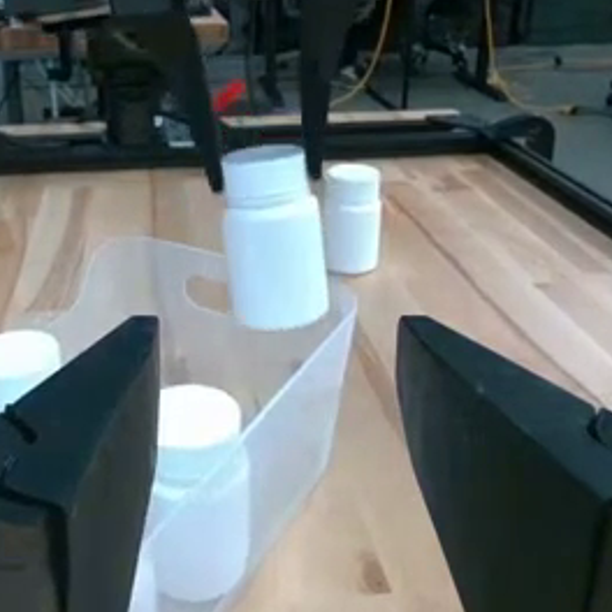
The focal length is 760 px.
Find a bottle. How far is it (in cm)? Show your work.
Location: (270, 219)
Edge pixels: (262, 146), (284, 328)
Apparent size = sqrt((284 - 262)^2 + (328 - 146)^2) = 183 px
Physical size ≈ 7.5 cm
Depth = focal length * physical size / apparent size = 760 * 7.5 / 183 = 31.1 cm
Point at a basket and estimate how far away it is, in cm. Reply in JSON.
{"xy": [151, 277], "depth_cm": 38.5}
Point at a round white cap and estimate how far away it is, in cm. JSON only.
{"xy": [19, 358], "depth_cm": 29.6}
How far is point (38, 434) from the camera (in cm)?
6.9
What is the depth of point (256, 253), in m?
0.301
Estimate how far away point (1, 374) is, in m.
0.287
